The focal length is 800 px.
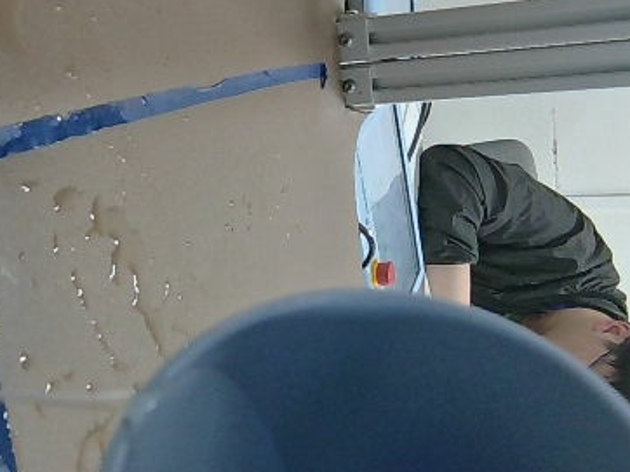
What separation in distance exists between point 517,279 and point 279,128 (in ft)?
3.232

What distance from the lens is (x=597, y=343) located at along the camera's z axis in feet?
4.267

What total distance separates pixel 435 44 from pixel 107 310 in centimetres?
32.6

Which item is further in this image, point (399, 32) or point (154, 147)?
point (399, 32)

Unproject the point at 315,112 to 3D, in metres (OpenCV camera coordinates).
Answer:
(0.000, -0.083, 0.540)

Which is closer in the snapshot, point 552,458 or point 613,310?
point 552,458

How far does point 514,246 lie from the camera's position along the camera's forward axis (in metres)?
1.362

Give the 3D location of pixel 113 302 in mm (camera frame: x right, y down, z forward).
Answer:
(-81, 27, 322)

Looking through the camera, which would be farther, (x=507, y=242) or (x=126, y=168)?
(x=507, y=242)

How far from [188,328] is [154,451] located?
9.04 inches

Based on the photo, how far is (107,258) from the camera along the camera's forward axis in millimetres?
318

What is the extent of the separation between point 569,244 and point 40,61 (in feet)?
3.948

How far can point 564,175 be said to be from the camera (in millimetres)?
2479

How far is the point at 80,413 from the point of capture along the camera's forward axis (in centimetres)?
30.3

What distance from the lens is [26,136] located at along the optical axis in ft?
0.898

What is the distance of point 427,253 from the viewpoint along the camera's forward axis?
4.113 feet

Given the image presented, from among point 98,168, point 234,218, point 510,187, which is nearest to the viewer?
point 98,168

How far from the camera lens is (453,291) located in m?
1.259

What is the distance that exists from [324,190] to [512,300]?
3.016 feet

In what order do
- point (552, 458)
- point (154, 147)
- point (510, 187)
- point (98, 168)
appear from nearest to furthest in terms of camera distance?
point (552, 458) → point (98, 168) → point (154, 147) → point (510, 187)

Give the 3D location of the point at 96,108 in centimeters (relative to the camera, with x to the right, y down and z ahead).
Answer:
(-8.6, -5.0, 31.2)

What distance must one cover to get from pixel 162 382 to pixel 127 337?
0.185 m

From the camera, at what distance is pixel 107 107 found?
31.8cm
